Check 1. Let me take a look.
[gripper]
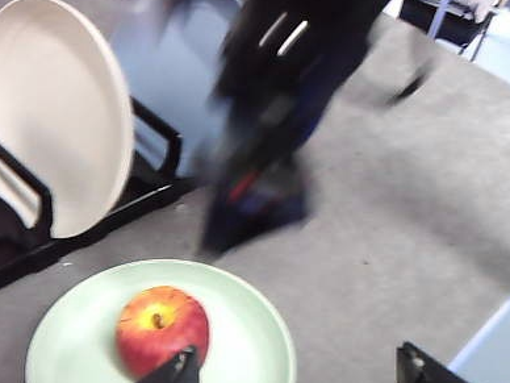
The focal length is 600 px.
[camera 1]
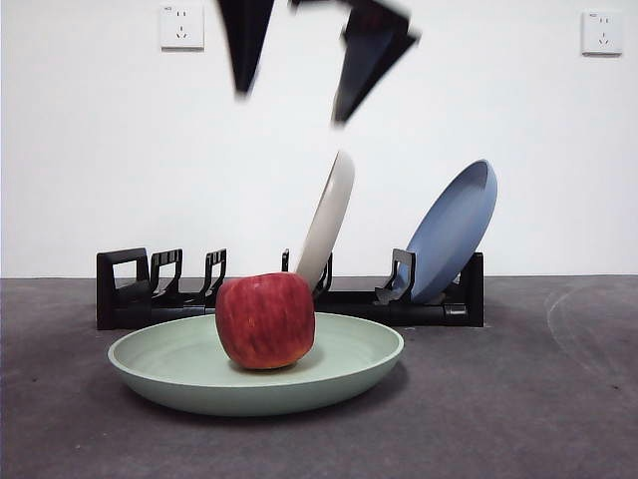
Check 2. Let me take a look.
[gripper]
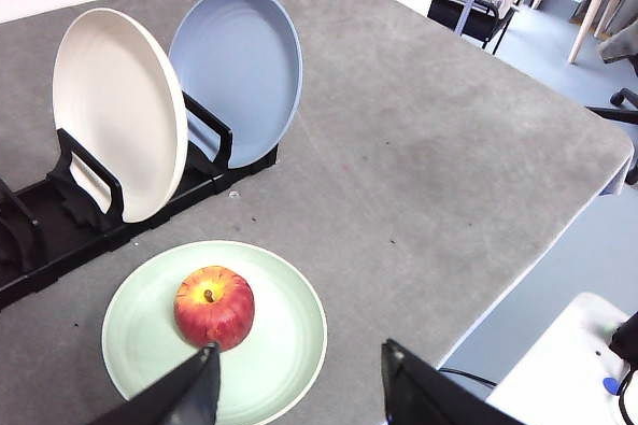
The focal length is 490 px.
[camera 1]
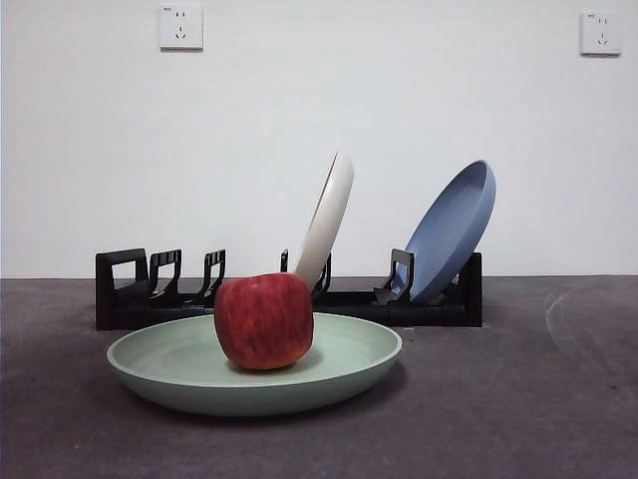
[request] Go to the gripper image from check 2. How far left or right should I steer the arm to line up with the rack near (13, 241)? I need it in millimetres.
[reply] 280 millimeters left
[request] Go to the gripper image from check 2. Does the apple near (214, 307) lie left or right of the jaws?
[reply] left
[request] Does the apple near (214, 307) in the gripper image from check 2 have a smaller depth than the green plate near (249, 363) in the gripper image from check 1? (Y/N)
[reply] Y
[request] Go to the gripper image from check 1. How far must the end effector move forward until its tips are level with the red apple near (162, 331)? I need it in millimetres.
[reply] ~276 millimeters
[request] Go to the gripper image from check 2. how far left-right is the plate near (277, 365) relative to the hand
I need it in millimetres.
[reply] 22 millimeters left
